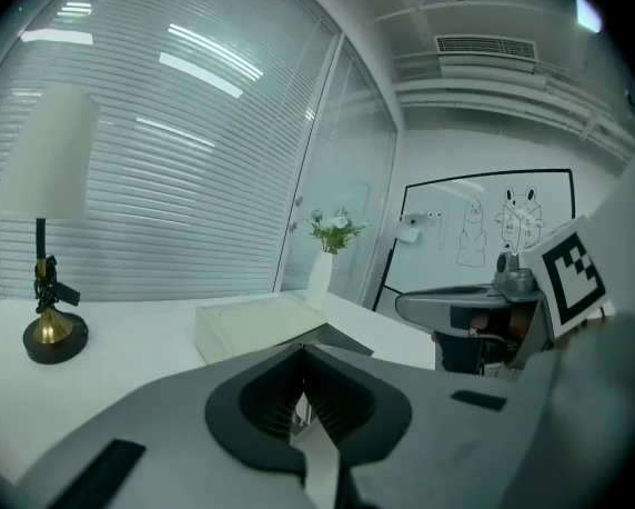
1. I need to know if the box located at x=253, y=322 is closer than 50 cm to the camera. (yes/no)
Yes.
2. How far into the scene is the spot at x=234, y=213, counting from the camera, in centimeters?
48.8 cm.
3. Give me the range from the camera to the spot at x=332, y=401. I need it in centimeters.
6.7 cm.
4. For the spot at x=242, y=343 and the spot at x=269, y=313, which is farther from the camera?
The spot at x=269, y=313.
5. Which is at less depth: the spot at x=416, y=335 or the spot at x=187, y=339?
The spot at x=187, y=339.
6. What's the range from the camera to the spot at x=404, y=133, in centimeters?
160.0 cm.
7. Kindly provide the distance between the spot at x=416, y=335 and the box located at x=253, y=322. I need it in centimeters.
60.2 cm.
